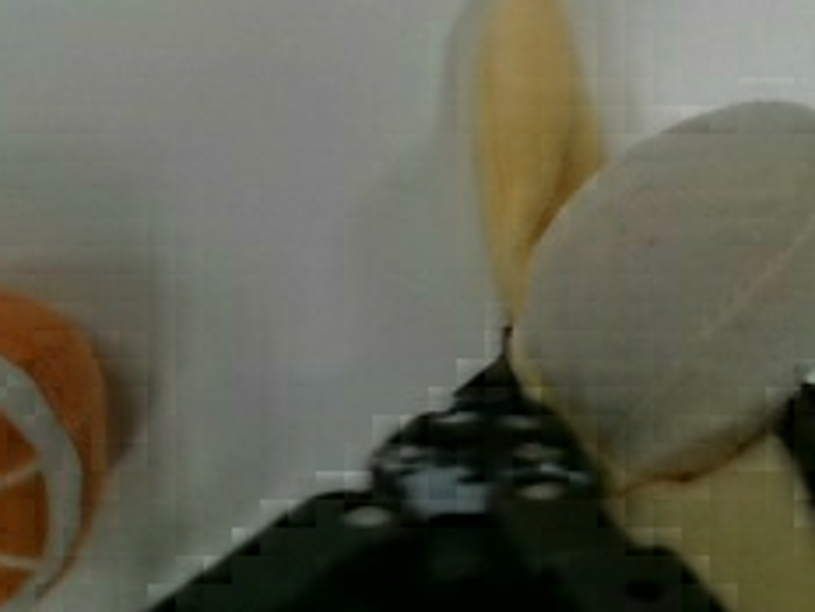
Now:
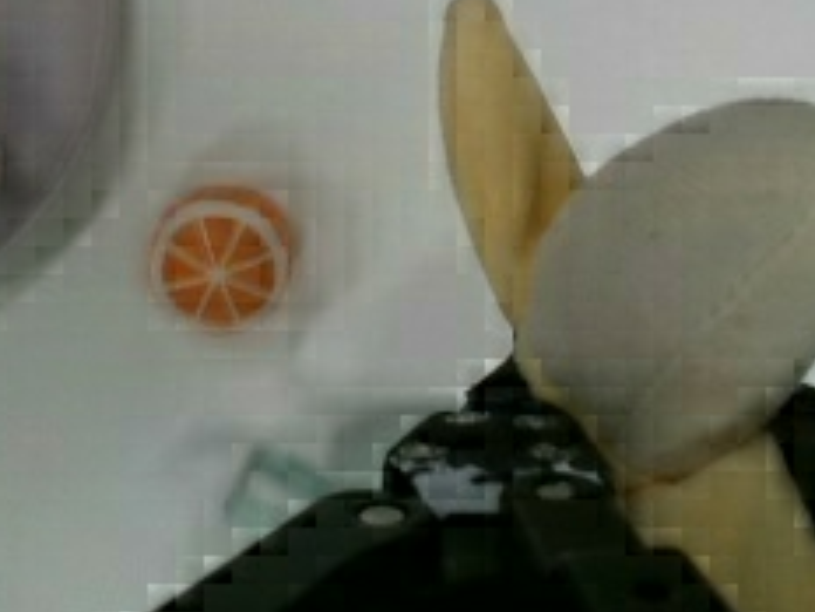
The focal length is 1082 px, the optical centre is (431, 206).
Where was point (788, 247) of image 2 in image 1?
moved
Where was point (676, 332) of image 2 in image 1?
moved
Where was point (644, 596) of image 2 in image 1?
on the gripper
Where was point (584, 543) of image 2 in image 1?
on the gripper
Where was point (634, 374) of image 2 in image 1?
moved
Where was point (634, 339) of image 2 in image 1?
moved
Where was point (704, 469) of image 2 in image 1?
moved
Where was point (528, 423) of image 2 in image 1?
on the gripper
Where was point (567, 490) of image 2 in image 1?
on the gripper
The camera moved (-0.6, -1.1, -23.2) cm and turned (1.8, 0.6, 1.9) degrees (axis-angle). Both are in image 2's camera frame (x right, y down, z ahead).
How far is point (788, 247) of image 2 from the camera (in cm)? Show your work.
Match in image 1: it moved, so can't triangulate
Estimated depth: about 14.7 cm
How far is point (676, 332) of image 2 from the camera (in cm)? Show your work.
Match in image 1: it moved, so can't triangulate
Estimated depth: about 14.8 cm
